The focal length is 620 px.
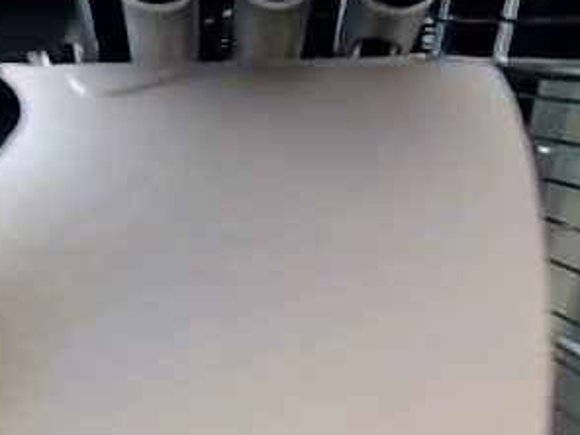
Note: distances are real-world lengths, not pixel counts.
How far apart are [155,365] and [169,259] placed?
1.5cm

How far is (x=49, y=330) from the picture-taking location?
0.08 m

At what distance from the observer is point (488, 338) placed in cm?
8.8

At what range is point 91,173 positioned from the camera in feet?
0.28

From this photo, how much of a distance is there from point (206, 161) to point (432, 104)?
3.4cm

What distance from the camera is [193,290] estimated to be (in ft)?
0.28

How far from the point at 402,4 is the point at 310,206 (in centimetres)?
4.2

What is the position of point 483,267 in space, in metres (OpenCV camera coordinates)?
(0.026, 0.007, 0.090)

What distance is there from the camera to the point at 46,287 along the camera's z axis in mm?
83

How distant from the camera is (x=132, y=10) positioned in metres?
0.10

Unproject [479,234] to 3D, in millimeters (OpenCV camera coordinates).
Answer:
(26, 2, 91)

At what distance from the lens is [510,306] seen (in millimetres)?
89

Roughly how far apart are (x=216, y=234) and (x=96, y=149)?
22 millimetres

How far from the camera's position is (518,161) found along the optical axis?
0.311 ft

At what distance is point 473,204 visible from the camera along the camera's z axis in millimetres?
92

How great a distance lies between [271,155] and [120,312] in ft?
0.10

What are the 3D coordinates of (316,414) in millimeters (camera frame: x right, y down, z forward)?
(3, 26, 84)

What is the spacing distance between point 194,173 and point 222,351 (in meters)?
0.03
